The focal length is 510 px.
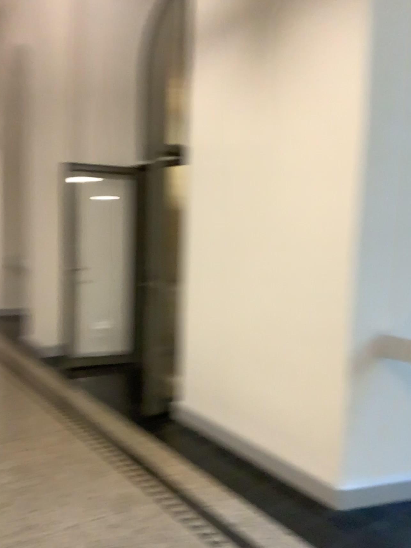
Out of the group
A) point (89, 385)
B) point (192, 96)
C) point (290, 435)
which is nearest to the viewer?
point (290, 435)

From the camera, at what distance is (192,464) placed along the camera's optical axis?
3.20 metres

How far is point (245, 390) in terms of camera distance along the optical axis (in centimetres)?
334

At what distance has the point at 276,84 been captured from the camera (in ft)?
10.00

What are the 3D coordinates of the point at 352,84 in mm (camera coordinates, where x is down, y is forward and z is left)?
(-965, 2619, -750)

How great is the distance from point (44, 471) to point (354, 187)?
240 cm

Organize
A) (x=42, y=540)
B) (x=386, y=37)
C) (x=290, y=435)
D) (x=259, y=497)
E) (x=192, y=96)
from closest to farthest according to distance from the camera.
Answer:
(x=42, y=540) < (x=386, y=37) < (x=259, y=497) < (x=290, y=435) < (x=192, y=96)

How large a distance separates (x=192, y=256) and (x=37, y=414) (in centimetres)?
172

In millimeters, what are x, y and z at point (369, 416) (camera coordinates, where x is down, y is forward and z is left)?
(786, 2803, -902)

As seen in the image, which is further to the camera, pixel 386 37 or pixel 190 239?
pixel 190 239

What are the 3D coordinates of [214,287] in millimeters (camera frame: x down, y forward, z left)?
(97, 3601, -61)

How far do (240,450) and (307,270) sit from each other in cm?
130

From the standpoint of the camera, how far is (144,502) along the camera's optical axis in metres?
2.72

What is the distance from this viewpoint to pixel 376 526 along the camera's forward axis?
255 centimetres

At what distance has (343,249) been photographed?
2686 mm

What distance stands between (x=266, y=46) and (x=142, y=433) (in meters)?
2.73

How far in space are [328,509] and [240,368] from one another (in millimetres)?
1015

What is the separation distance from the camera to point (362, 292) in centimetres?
265

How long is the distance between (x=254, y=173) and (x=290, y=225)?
46 centimetres

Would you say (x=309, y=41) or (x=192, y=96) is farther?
(x=192, y=96)

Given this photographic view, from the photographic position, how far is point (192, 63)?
3766mm

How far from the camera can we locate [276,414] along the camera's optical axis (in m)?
3.10

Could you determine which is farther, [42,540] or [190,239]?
[190,239]
